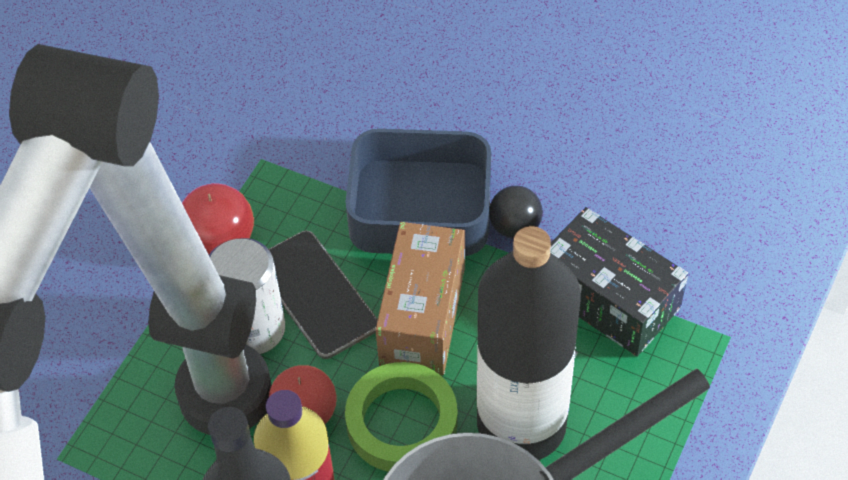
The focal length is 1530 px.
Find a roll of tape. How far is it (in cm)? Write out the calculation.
Pixel: (386, 383)
Endpoints: (349, 438), (446, 383)
Size in pixels = sqrt((446 - 349)^2 + (438 - 383)^2) = 112 px
Physical size: about 11.1 cm
Depth = focal length * physical size / size in pixels = 1530 * 11.1 / 112 = 151.6 cm
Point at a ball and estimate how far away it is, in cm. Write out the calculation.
Pixel: (515, 210)
Endpoints: (491, 221), (538, 199)
Size in pixels = sqrt((538 - 491)^2 + (221 - 199)^2) = 52 px
Physical size: about 5.4 cm
Depth = focal length * physical size / size in pixels = 1530 * 5.4 / 52 = 158.9 cm
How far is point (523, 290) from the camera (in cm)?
126.2
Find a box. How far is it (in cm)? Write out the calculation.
Pixel: (421, 296)
Endpoints: (408, 361), (434, 226)
Size in pixels = sqrt((434 - 408)^2 + (361 - 226)^2) = 137 px
Physical size: about 14.1 cm
Depth = focal length * physical size / size in pixels = 1530 * 14.1 / 137 = 157.5 cm
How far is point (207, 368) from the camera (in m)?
1.424
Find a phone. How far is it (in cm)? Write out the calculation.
Pixel: (320, 296)
Endpoints: (289, 313), (344, 275)
Size in pixels = sqrt((344 - 289)^2 + (313 - 275)^2) = 67 px
Physical size: about 7.1 cm
Depth = focal length * physical size / size in pixels = 1530 * 7.1 / 67 = 162.1 cm
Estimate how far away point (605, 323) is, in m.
1.534
